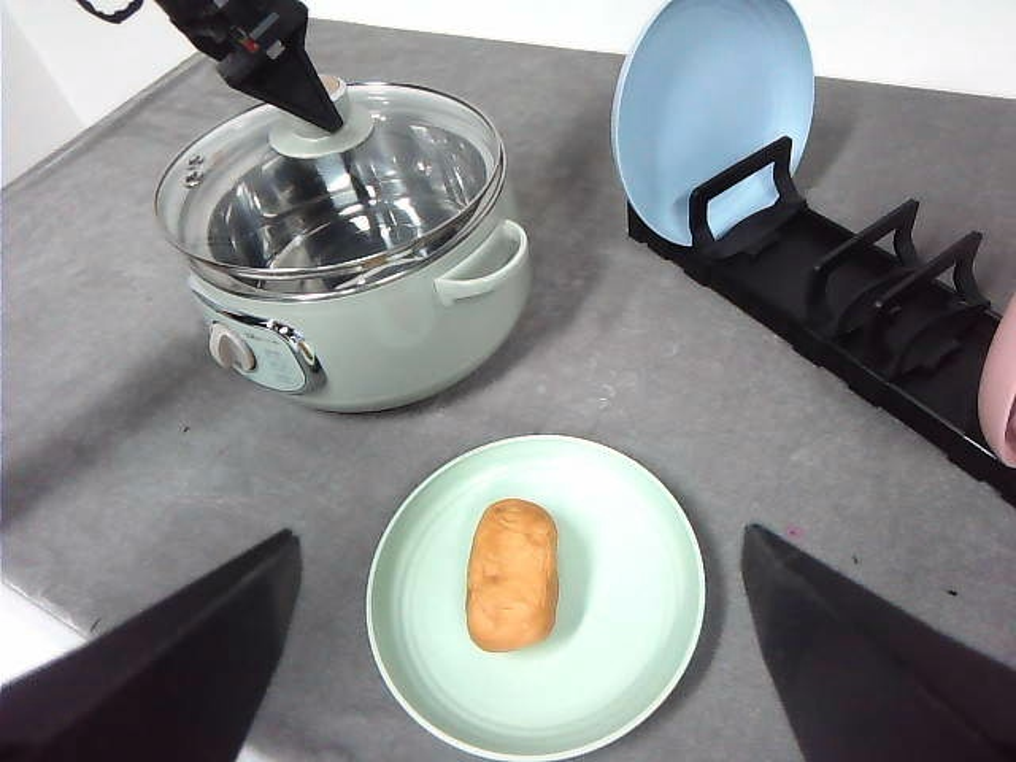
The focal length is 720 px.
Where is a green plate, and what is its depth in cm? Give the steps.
Position in the image: (635, 637)
Edges: (367, 598), (705, 598)
Size in pixels = 705 − 367 = 338 px
Real size ≈ 19.9 cm
Distance = focal length × real size / size in pixels = 720 × 19.9 / 338 = 42.4 cm
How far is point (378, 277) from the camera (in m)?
0.44
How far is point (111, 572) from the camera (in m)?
0.49
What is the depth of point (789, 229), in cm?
60.8
